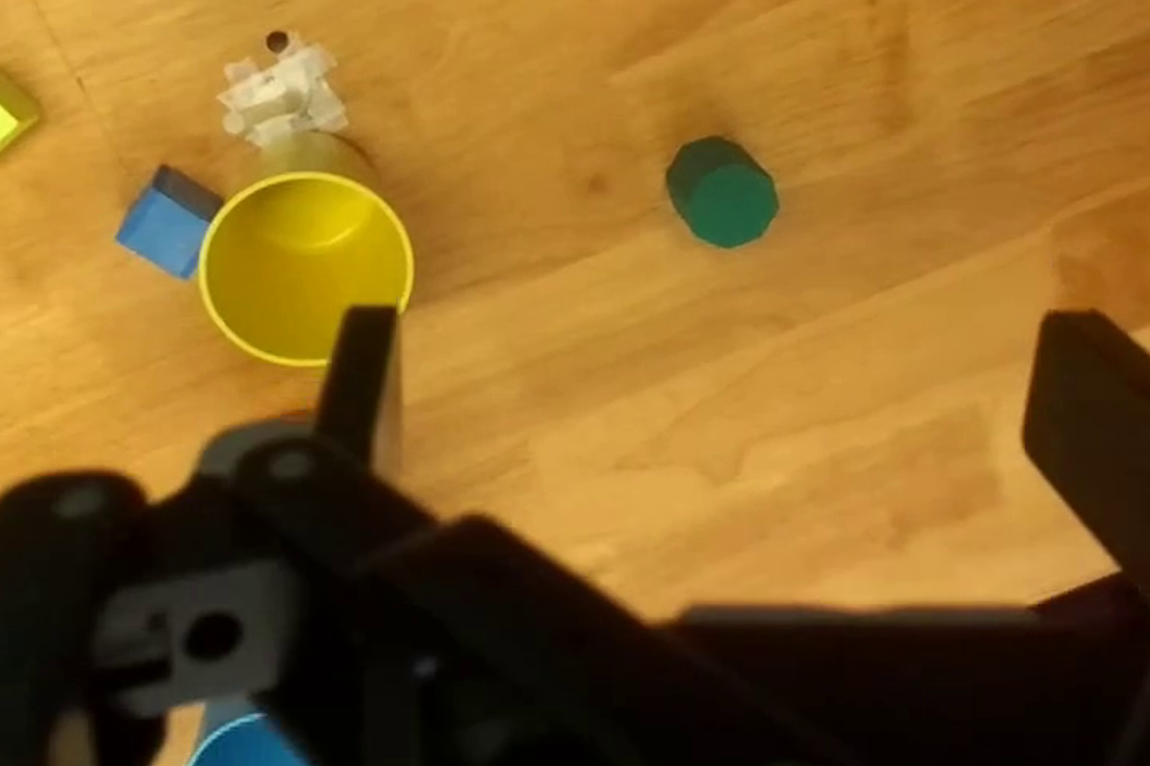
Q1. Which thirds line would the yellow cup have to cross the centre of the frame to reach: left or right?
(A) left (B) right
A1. B

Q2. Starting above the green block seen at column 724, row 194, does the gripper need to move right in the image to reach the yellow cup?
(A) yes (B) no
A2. B

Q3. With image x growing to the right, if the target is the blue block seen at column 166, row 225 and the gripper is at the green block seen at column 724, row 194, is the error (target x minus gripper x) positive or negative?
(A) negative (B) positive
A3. A

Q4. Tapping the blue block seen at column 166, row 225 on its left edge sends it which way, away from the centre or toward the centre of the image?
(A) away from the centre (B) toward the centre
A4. B

